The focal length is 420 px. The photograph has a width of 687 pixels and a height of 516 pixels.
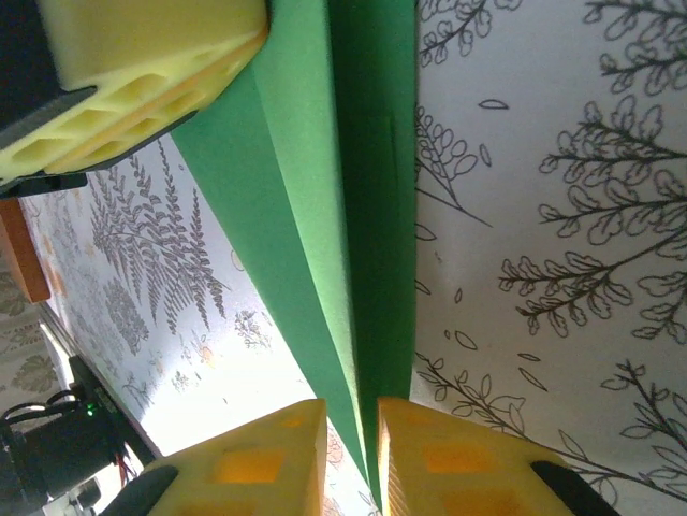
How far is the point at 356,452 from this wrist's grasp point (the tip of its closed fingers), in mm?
32

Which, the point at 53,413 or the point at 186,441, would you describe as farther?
the point at 53,413

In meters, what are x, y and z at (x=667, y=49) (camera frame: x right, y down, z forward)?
(0.039, -0.025, 0.051)

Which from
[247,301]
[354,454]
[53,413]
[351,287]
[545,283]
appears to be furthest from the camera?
[53,413]

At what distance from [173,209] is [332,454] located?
4.25 inches

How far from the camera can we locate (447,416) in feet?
0.257

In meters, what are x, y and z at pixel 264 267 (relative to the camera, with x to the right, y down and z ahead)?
(-0.024, 0.003, 0.123)

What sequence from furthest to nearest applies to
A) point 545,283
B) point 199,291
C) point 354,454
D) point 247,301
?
point 199,291 > point 247,301 > point 354,454 > point 545,283

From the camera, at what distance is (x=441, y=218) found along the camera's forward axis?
3.16 inches

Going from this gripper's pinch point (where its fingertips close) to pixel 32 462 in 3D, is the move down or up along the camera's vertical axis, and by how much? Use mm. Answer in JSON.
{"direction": "down", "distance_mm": 135}

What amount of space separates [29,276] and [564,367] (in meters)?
0.527

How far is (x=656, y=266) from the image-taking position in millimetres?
58

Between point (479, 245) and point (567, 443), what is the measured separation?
0.040 meters

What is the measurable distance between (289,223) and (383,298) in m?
0.034

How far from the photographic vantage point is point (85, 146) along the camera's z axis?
0.294 ft

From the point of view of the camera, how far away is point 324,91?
7.8 cm

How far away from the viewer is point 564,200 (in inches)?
2.52

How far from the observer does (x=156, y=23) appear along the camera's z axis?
69mm

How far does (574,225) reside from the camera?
6.4 centimetres

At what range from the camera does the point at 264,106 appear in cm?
9.3

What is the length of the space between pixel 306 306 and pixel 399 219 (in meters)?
0.043

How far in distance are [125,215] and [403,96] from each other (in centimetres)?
17.8

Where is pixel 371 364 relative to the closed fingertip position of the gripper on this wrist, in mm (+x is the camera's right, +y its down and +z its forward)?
(5, -11, 2)

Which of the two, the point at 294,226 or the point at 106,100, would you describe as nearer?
the point at 106,100

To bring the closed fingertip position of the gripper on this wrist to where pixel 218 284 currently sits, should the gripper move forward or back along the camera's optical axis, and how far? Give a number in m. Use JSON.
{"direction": "forward", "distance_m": 0.063}

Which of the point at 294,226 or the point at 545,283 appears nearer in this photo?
the point at 545,283

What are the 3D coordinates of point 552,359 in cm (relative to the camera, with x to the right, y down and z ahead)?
(3.6, 1.8, 7.3)
